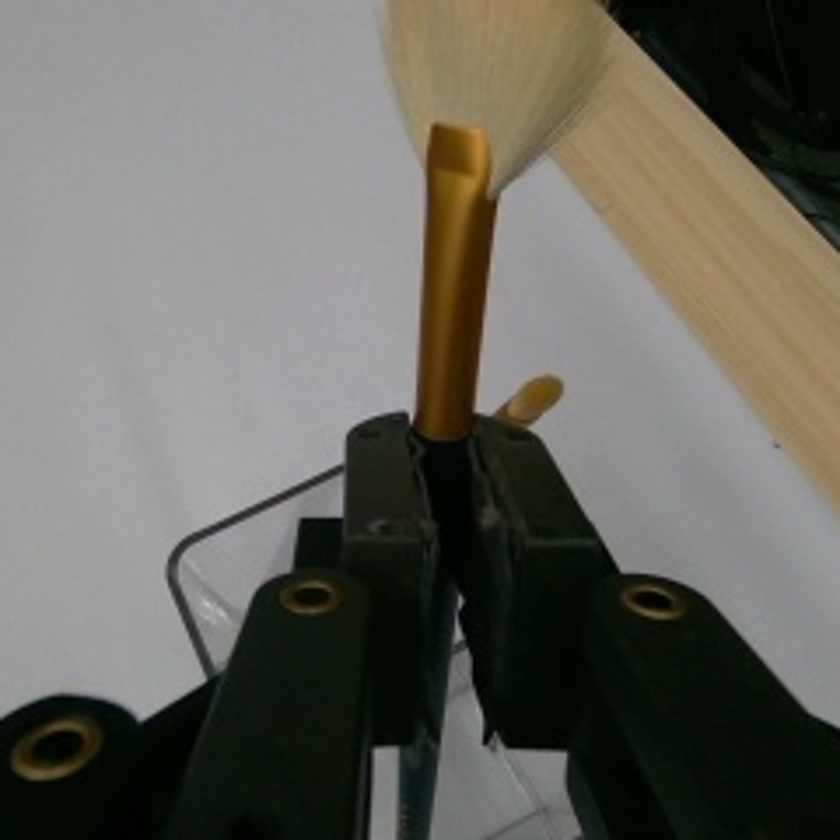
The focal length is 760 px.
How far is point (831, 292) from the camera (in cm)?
33.6
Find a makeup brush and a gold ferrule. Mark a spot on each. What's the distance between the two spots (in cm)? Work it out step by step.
Makeup brush: pixel (498, 61), depth ≈ 8.3 cm
Gold ferrule: pixel (460, 204), depth ≈ 8.4 cm
Difference in the image plane ≈ 1.6 cm
Depth difference = 8.4 - 8.3 = 0.1 cm
Straight-line distance = √(difference in the image plane² + depth difference²) = √(1.6² + 0.1²) = 1.6 cm
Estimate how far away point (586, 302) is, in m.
0.304
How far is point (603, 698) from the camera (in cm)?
6.8
